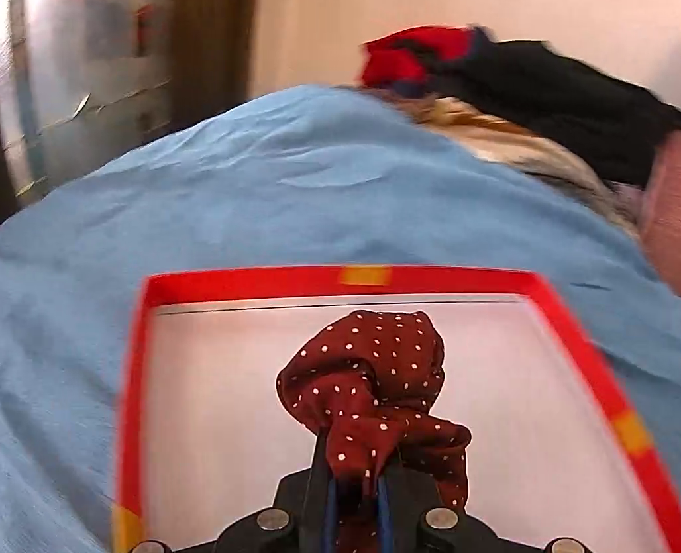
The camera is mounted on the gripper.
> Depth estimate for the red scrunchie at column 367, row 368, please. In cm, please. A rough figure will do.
11 cm.
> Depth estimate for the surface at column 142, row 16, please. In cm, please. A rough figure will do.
59 cm.
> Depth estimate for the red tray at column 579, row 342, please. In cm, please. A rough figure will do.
23 cm.
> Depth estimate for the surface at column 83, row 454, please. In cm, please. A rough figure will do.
15 cm.
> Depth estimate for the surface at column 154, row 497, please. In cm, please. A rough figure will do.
14 cm.
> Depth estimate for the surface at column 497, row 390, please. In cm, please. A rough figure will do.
21 cm.
